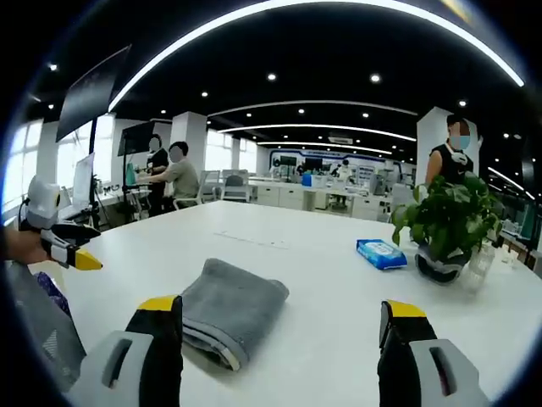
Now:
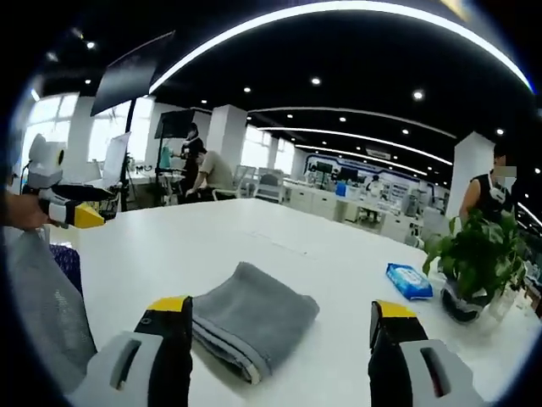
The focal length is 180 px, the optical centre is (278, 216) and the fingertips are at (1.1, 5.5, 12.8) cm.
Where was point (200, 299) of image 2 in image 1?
[183, 297]
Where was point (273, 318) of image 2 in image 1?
[243, 305]
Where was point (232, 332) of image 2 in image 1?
[206, 322]
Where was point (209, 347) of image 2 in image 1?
[186, 338]
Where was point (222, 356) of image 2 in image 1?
[199, 346]
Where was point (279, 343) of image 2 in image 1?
[252, 329]
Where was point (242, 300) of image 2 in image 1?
[213, 293]
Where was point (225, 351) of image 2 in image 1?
[201, 340]
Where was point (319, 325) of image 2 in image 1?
[291, 307]
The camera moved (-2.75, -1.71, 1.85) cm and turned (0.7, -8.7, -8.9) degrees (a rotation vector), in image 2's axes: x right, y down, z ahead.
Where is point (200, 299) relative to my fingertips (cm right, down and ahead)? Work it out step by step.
In image 1: (183, 297)
Lens distortion: significant, but it mostly cancels in the depth
With the camera's turn undone = (183, 297) rotated by (-0.7, 8.7, 8.9) degrees = (205, 281)
Disparity in y = 281 - 299 = -18 px
Pixels from centre = 281 - 216 = 65 px
Depth = (focal length * move down - pixels from centre * move ahead) / disparity = (180 * (-1.71) - 65 * 1.85) / (-18) = (-307.8 - 120.25) / (-18) = -428.05 / (-18) = 23.8 cm
Right of the camera ≈ -12.1 cm
Down from the camera ≈ 12.8 cm
From the fingertips = (right, down, depth) - fingertips = (-12.1, 12.8, 23.8) - (1.1, 5.5, 12.8) = (-13.2, 7.3, 11.0) cm
Between the fingers? no
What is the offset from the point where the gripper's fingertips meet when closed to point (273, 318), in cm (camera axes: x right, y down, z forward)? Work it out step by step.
In image 1: (243, 305)
Lens distortion: too large to triangulate
Depth ≈ 22.7 cm
Right of the camera ≈ -0.8 cm
Down from the camera ≈ 14.5 cm
From the fingertips = (right, down, depth) - fingertips = (-0.8, 14.5, 22.7) - (1.1, 5.5, 12.8) = (-1.9, 9.0, 9.9) cm
Between the fingers? no
